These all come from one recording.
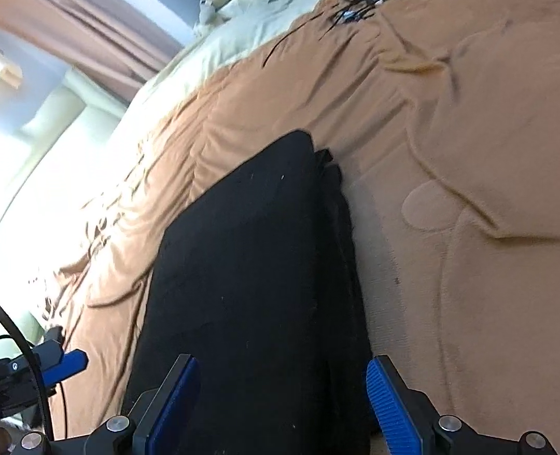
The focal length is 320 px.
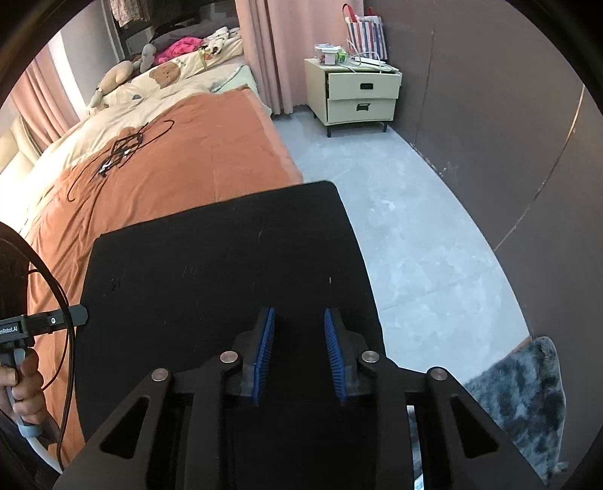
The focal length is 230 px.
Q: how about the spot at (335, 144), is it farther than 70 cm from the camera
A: Yes
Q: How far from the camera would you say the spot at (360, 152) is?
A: 117.6 cm
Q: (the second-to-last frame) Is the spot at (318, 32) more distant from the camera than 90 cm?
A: No
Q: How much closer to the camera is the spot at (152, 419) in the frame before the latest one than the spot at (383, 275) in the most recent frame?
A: 72.8 cm
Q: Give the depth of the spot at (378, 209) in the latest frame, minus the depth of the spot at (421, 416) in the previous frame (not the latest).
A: 89.1 cm
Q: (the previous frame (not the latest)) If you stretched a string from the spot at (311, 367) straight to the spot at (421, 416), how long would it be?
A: 10.3 cm
